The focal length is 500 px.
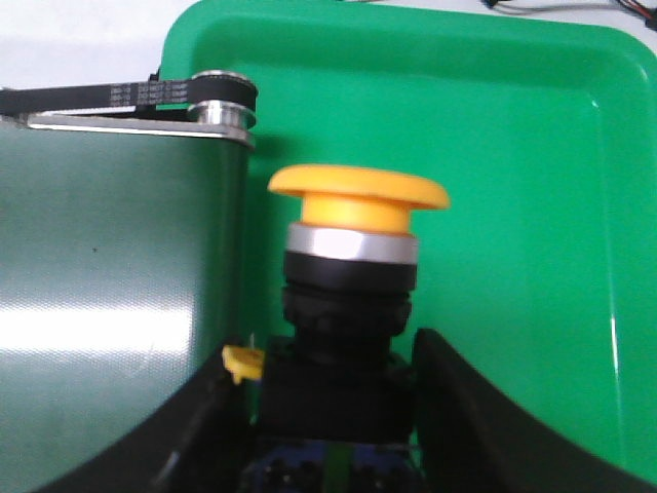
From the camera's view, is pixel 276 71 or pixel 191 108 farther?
pixel 276 71

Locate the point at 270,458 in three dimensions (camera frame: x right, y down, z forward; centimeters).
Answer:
(-0.8, 3.3, 7.4)

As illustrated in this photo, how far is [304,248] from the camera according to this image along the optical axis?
103 millimetres

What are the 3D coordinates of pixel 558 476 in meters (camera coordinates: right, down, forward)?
(0.029, 0.030, 0.063)

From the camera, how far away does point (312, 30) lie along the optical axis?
0.846 ft

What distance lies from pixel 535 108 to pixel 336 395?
251 millimetres

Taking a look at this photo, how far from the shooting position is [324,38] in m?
0.263

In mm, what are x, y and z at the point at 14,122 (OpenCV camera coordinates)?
(-115, -42, 190)

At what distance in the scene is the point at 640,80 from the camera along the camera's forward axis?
0.889 ft

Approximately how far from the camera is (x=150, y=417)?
82 millimetres

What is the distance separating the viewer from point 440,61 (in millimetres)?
278

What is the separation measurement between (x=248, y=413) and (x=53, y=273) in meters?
0.131

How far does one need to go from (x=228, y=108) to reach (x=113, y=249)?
0.228 feet

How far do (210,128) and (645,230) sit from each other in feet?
0.732

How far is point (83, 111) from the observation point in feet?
0.650

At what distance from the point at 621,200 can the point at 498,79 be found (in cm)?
9.4

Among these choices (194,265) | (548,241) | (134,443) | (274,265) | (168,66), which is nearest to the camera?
(134,443)

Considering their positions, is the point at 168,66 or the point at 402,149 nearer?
the point at 168,66

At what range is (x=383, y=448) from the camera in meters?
0.094

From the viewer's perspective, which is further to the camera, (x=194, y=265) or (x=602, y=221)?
(x=602, y=221)

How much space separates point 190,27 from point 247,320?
143 mm

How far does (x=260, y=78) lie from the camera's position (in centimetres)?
27.4

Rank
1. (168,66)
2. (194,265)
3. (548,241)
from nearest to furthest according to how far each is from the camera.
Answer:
(194,265)
(168,66)
(548,241)
